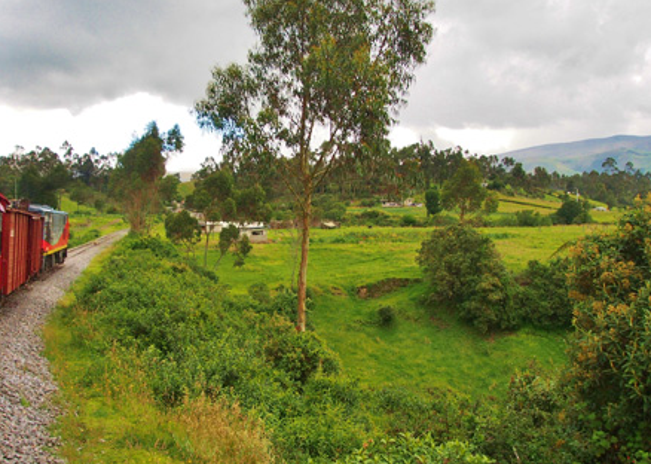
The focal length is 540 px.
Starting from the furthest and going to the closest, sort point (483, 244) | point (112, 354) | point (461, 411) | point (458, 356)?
point (483, 244)
point (458, 356)
point (461, 411)
point (112, 354)

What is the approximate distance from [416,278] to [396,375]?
11.8m

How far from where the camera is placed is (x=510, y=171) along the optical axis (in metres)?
80.6

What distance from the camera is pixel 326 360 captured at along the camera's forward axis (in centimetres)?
1384

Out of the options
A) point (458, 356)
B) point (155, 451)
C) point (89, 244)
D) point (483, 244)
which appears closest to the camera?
point (155, 451)

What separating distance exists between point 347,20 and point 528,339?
15.4 metres

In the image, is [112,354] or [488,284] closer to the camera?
[112,354]

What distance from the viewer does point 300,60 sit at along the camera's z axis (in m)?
16.7

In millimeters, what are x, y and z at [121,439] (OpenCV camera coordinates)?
(-2528, 2555, 6495)

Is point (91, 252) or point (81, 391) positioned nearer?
point (81, 391)

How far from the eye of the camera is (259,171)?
16997 mm

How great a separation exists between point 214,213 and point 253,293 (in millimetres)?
7055

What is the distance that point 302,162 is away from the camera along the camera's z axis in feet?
56.6

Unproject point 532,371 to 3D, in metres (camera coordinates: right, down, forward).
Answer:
(6.68, 4.49, 17.87)

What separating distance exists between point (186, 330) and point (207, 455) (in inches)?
211

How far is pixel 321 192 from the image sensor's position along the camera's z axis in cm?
2103

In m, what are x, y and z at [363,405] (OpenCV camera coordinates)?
(0.81, 3.80, 11.92)

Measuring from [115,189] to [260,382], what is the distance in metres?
44.7

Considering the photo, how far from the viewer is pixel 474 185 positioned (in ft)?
142

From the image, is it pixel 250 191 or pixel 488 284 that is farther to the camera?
pixel 250 191

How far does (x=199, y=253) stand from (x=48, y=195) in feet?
76.7

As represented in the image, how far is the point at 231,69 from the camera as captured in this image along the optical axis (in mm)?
16568

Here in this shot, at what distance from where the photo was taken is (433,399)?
608 inches
